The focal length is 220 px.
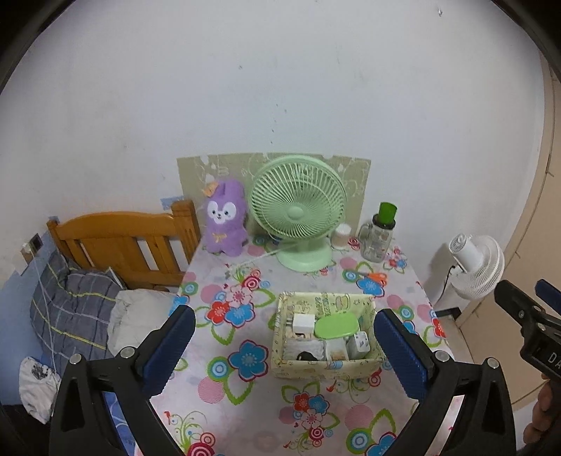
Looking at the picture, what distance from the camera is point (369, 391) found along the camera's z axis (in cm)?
33.3

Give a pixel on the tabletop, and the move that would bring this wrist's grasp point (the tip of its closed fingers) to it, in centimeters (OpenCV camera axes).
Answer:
(245, 403), offset (-7.0, 26.3, 19.1)

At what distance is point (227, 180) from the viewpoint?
2.021 ft

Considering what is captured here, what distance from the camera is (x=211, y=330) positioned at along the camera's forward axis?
451 mm

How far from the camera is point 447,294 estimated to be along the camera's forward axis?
1066 mm

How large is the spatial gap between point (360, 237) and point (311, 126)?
1.231 feet

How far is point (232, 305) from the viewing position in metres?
0.511

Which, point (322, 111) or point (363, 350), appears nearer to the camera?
point (363, 350)

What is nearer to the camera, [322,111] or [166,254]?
[322,111]

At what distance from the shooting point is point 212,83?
1.429 feet

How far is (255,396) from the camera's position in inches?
13.20

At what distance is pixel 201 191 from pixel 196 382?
0.545 m

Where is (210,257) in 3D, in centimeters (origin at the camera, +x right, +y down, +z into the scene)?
(-22.8, 3.8, 65.0)

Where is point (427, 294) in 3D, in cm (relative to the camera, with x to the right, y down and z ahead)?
(82.5, 27.9, 100.7)

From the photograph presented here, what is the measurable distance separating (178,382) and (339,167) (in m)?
0.698

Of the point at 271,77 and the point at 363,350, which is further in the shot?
the point at 271,77

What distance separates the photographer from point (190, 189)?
0.636 m

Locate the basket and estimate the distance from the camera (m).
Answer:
(326, 365), 0.303 m

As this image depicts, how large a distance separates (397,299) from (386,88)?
1.962 ft
